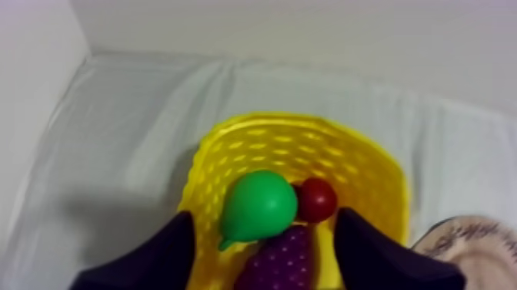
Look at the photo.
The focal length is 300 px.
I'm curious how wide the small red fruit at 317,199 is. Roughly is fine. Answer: 0.04 meters.
